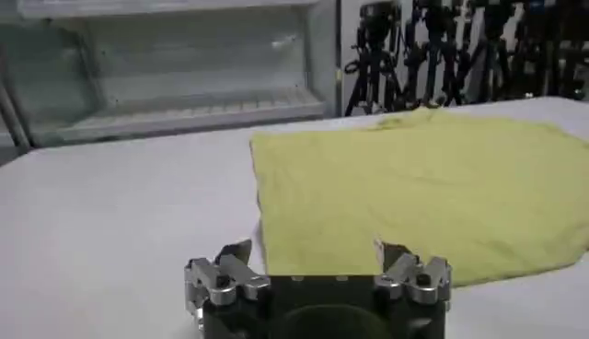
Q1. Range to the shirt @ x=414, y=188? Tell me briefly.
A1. Close to 36.4 centimeters.

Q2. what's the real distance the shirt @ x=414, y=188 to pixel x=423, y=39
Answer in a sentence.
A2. It comes to 117.5 centimeters.

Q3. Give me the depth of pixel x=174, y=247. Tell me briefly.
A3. Around 29.1 centimeters.

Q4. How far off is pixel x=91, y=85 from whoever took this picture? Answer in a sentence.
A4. I'd estimate 125.2 centimeters.

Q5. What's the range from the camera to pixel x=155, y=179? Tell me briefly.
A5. About 43.9 centimeters.

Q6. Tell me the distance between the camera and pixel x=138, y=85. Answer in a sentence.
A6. It's 130.5 centimeters away.

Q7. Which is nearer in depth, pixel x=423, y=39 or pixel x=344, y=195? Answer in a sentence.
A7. Pixel x=344, y=195 is closer.

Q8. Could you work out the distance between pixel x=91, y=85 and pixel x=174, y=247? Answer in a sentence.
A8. My estimate is 128.5 centimeters.

